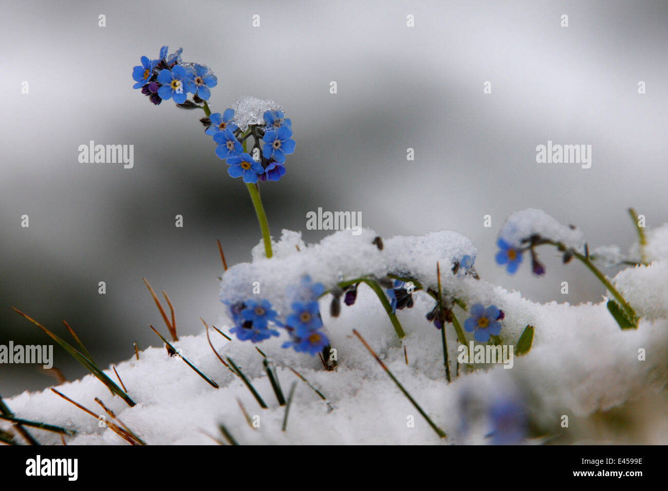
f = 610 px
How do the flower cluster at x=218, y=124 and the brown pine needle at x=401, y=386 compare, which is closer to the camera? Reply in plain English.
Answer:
The brown pine needle, by the look of it.
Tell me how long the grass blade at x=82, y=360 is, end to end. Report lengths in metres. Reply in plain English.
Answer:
0.039 meters.
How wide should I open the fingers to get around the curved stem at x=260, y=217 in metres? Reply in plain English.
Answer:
About 0.002 meters.
